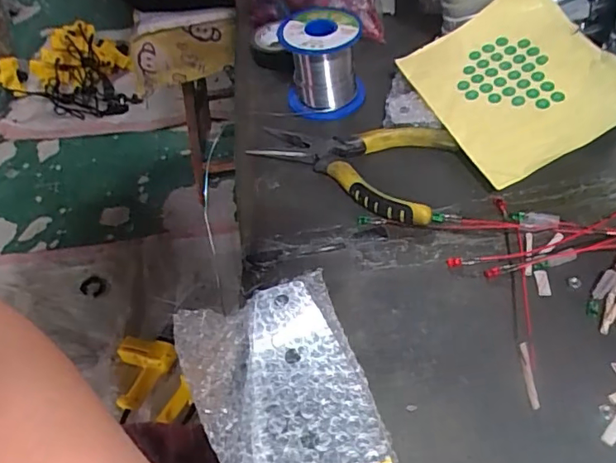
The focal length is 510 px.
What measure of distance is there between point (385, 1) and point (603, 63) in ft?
0.754

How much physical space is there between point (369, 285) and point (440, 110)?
16.0cm

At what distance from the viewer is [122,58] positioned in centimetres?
220.1

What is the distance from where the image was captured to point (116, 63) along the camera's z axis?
2.193 meters

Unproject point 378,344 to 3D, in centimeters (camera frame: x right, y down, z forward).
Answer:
(4.0, 6.4, 28.7)

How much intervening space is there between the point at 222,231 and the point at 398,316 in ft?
3.959

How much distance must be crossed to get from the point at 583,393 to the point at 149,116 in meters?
2.023

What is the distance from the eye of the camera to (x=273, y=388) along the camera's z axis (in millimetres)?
260

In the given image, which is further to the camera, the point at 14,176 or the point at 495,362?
the point at 14,176

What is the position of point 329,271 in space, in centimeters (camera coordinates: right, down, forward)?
(1.4, 2.5, 32.0)

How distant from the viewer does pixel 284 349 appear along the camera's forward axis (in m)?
0.275

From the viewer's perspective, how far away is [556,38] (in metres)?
0.389

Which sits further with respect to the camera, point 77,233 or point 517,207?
point 77,233

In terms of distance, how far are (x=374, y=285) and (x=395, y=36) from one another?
31.9cm

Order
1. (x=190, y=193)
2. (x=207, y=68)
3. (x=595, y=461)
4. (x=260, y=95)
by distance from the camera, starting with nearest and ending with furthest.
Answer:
(x=595, y=461) < (x=260, y=95) < (x=207, y=68) < (x=190, y=193)

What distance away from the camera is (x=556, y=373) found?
0.865 ft

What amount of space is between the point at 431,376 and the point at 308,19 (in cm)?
30.3

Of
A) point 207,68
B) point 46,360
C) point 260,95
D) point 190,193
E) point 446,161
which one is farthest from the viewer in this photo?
point 190,193

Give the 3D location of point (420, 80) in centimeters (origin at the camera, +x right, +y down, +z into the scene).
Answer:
(9.1, -12.1, 40.9)

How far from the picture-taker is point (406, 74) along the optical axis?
41.6 cm

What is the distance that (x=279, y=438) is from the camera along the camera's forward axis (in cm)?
24.1

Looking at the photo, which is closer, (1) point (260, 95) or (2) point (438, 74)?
(2) point (438, 74)

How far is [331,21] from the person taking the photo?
16.61 inches
